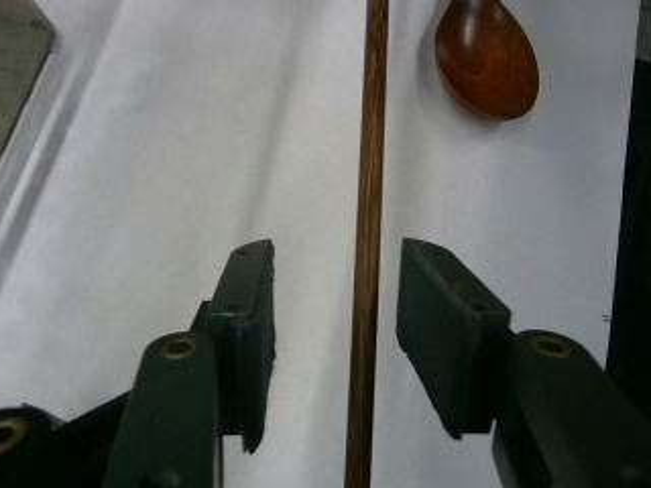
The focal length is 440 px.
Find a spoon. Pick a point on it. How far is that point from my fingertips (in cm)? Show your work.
Where the fingertips would meet: at (338, 273), depth ≈ 11.4 cm
Spoon: at (485, 55), depth ≈ 18.0 cm
Ahead = object depth - fingertip depth = 18.0 - 11.4 = 6.6 cm
Right of the fingertips ≈ 6.6 cm
Down from the fingertips ≈ -8.5 cm
Distance = sqrt(ahead^2 + right^2 + down^2) = sqrt(6.6^2 + 6.6^2 + (-8.5)^2) = 12.6 cm
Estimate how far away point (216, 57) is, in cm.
20.5
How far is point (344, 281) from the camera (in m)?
0.177
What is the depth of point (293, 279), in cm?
17.8
